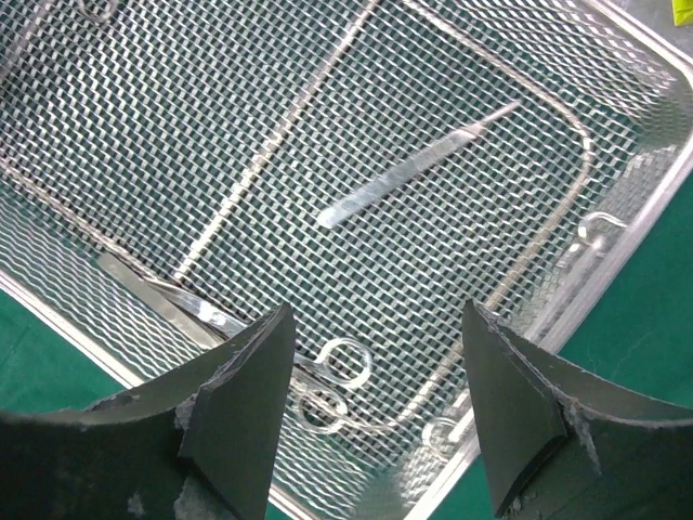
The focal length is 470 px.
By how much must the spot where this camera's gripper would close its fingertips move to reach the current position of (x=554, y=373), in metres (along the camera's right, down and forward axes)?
(0.030, 0.004, -0.063)

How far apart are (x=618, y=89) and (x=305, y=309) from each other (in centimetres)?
20.6

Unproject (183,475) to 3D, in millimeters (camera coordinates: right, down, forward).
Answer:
(-24, 31, 70)

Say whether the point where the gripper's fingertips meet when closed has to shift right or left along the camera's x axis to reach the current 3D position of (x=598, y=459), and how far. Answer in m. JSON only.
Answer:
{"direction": "right", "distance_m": 0.021}

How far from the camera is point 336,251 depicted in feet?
0.88

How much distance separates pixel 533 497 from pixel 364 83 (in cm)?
23.2

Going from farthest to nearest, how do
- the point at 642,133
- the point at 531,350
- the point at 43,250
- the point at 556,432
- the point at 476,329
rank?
the point at 43,250 → the point at 642,133 → the point at 476,329 → the point at 531,350 → the point at 556,432

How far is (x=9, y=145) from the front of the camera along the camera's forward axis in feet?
0.95

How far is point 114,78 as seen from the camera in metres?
0.28

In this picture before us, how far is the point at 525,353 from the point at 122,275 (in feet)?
0.82

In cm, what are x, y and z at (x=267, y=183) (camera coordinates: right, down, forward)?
(-4.4, -4.3, 27.1)

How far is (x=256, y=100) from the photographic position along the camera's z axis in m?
0.27

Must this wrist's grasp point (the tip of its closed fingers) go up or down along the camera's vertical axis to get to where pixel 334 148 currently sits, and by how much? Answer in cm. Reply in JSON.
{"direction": "up", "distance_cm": 8.1}

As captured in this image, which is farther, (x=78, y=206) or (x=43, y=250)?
(x=78, y=206)

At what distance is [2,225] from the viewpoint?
260 millimetres

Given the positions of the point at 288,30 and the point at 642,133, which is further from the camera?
the point at 288,30

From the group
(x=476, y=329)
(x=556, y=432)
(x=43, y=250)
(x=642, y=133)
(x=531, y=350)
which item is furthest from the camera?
(x=43, y=250)

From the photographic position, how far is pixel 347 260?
267 millimetres

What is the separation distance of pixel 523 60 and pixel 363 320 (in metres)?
0.17

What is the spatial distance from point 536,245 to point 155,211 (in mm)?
219

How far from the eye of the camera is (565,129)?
0.816 ft

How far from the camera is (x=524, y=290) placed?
0.830 feet

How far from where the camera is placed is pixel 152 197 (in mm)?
281

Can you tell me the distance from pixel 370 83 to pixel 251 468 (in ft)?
0.71

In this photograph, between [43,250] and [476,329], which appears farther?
[43,250]

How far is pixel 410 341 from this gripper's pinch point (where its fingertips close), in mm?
120

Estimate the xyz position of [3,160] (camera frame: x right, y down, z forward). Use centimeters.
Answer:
(-20.1, -5.8, 29.0)
